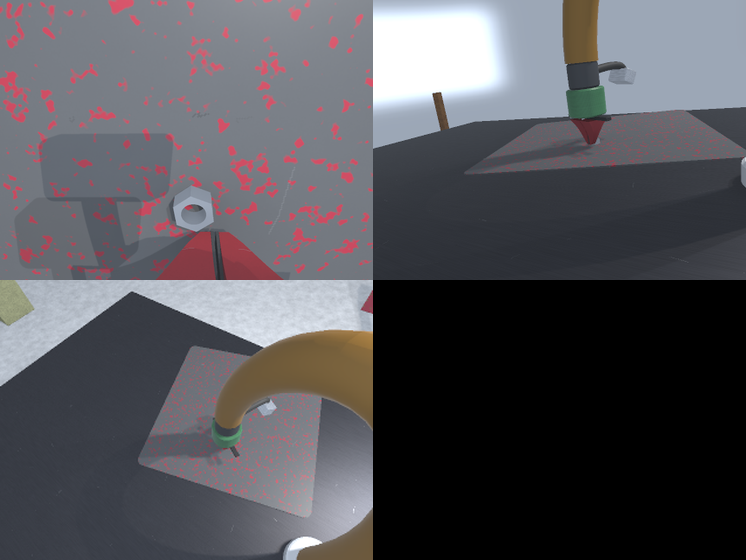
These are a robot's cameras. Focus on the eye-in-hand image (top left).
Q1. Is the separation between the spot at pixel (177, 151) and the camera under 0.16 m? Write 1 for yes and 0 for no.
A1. 1

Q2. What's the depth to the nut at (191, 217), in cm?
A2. 11.5 cm.

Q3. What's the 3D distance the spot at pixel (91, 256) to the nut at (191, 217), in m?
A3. 0.060 m.

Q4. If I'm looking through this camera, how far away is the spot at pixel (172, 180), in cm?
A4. 11.3 cm.

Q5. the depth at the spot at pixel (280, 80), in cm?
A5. 9.4 cm.

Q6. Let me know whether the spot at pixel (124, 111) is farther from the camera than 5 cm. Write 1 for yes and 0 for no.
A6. 1

